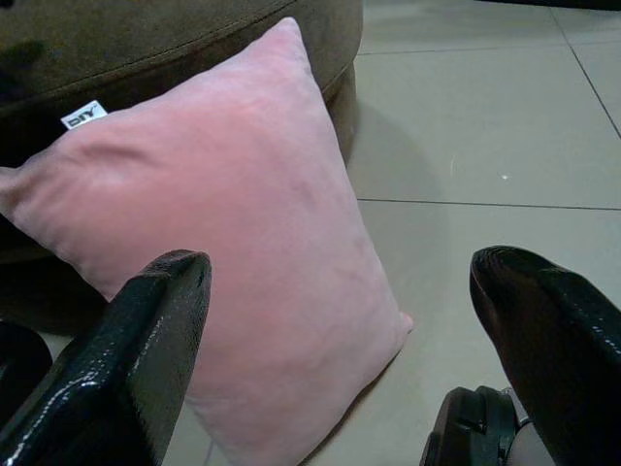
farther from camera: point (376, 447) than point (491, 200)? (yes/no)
no
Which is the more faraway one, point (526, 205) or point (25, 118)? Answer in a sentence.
Seen from the camera, of point (526, 205) and point (25, 118) the further one is point (526, 205).
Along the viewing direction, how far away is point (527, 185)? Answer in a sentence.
The distance from the camera to point (527, 185) comes out to 66.2 cm.
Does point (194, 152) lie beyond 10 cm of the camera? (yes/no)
yes
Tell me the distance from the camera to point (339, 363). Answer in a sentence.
From the lens, point (339, 363) is about 36.8 cm away.
